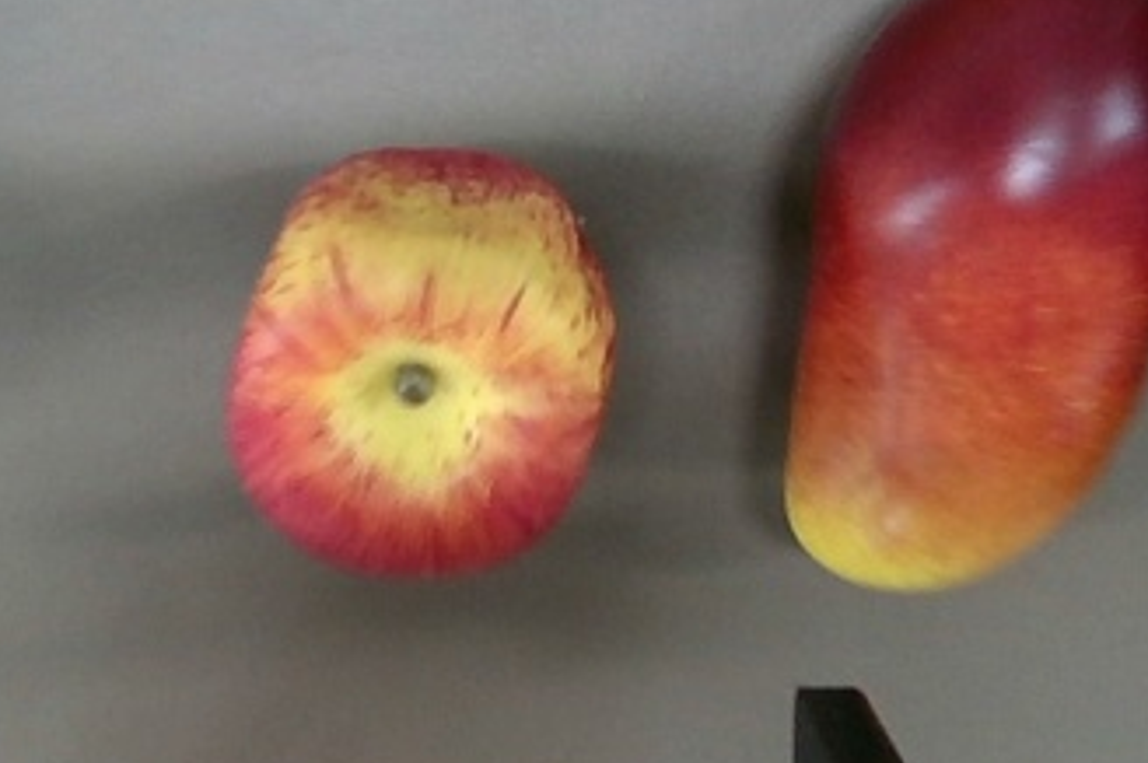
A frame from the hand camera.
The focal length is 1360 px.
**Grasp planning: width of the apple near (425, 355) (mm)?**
58 mm.

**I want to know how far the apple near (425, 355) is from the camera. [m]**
0.216 m.

